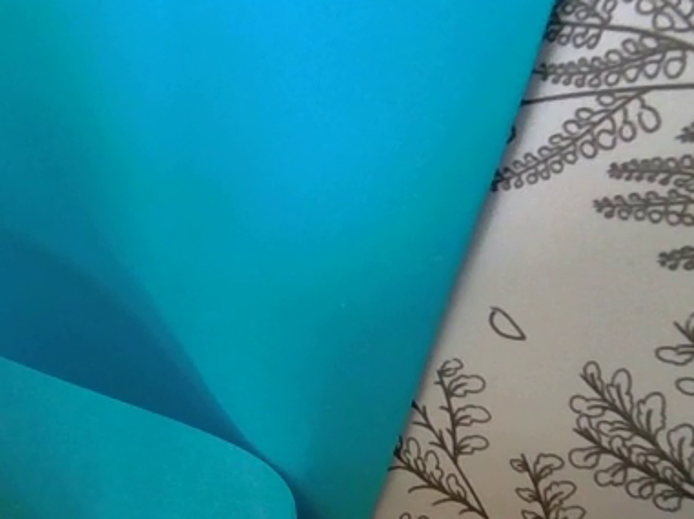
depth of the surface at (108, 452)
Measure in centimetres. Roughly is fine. ~10 centimetres.
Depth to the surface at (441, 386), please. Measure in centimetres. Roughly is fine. ~8 centimetres.
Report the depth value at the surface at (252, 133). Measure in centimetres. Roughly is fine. ~8 centimetres.
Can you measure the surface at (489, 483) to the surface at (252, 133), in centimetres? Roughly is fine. ~5 centimetres.
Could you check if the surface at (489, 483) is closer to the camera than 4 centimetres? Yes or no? No.
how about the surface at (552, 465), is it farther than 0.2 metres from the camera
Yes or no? No.
